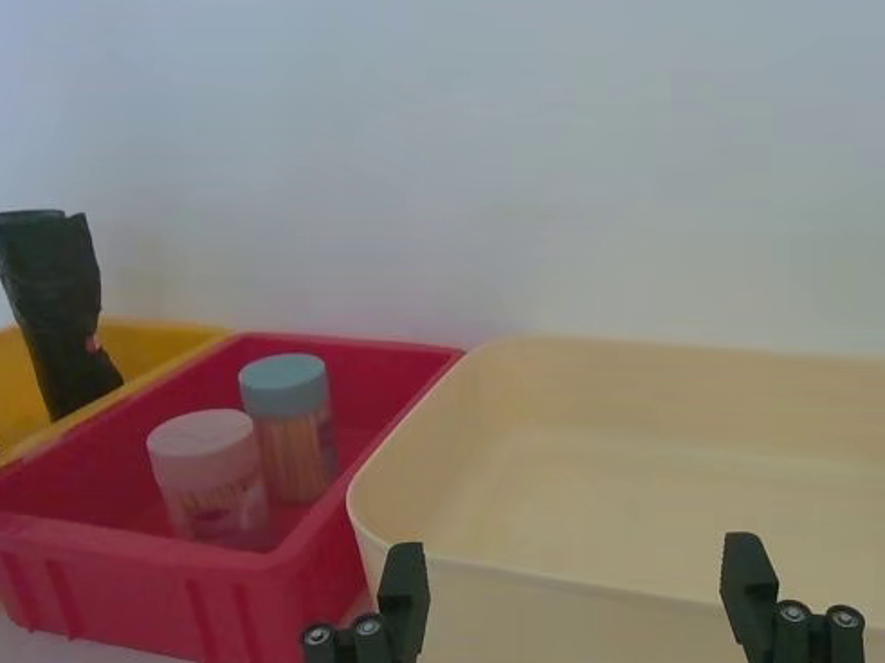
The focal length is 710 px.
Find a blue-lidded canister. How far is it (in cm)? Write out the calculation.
Position in the image: (282, 386)
Opposite edges: (279, 355), (303, 502)
Apparent size = √((303 - 279)² + (502 - 355)²) = 149 px
Actual size ≈ 9.1 cm
Distance from the camera = focal length · actual size / apparent size = 710 · 9.1 / 149 = 43.4 cm
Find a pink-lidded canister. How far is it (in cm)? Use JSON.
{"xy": [202, 453], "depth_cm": 33.4}
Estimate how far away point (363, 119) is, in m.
0.461
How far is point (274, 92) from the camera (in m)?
0.466
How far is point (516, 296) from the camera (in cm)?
48.9
